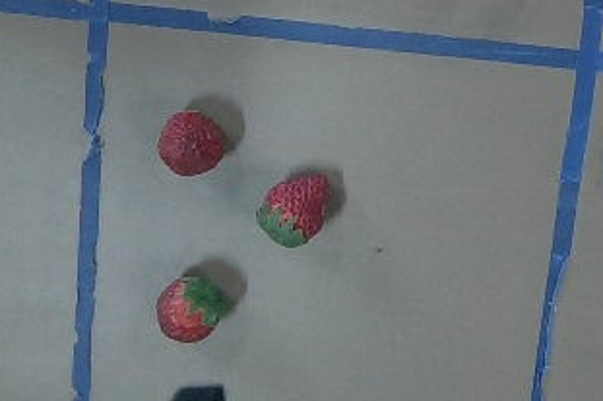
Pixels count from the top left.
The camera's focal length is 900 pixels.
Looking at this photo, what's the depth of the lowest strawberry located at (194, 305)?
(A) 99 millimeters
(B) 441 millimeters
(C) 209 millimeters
B
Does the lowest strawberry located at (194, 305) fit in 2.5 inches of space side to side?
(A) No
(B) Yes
B
